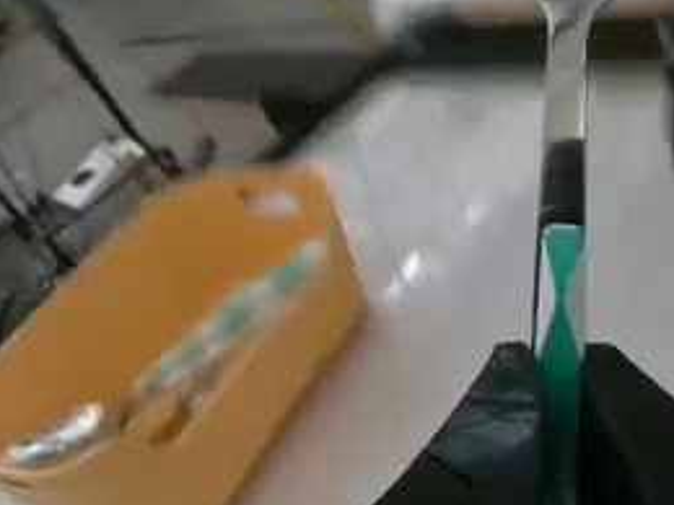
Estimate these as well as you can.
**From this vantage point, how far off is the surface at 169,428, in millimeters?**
Roughly 456 millimeters

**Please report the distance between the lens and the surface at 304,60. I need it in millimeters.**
Roughly 3474 millimeters

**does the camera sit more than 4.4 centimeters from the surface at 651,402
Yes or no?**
Yes

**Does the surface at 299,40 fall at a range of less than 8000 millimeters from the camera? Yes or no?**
Yes

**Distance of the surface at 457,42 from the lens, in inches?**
Roughly 27.7 inches

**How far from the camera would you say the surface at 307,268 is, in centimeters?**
Roughly 46.5 centimeters

